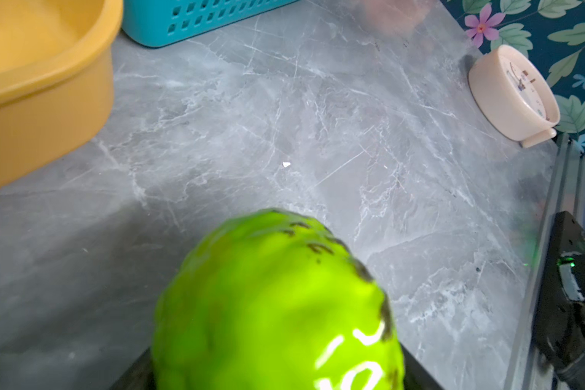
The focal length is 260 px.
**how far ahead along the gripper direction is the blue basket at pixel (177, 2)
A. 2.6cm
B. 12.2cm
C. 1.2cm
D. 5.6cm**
B

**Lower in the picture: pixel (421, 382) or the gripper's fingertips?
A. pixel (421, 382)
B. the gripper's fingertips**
A

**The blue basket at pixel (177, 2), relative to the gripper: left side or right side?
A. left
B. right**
A

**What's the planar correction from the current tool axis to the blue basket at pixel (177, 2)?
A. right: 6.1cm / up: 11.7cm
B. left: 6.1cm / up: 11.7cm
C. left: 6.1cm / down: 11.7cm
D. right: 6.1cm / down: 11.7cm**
B

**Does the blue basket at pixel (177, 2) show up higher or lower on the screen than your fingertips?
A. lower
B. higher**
B

